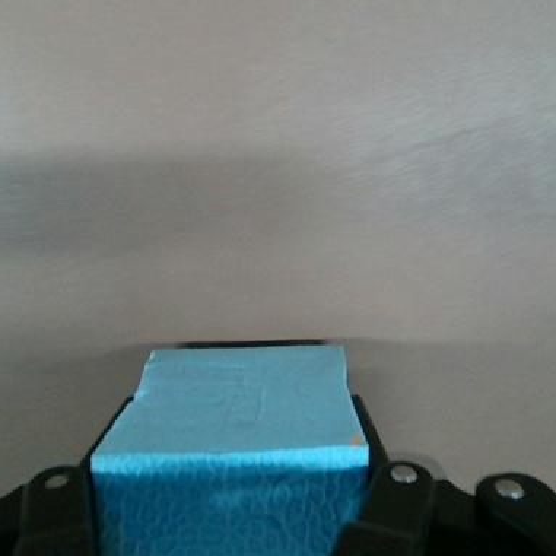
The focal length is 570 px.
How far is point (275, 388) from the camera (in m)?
0.142
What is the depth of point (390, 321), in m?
0.182
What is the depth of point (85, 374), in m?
0.181
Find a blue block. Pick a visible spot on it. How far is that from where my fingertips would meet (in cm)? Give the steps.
Where the fingertips would meet: pixel (245, 418), depth ≈ 16.4 cm
Blue block: pixel (235, 458), depth ≈ 11.2 cm
Forward = object depth - fingertip depth = 11.2 - 16.4 = -5.2 cm
Right of the fingertips ≈ 0.2 cm
Down from the fingertips ≈ -1.1 cm
Distance = sqrt(forward^2 + right^2 + down^2) = sqrt((-5.2)^2 + 0.2^2 + (-1.1)^2) = 5.3 cm
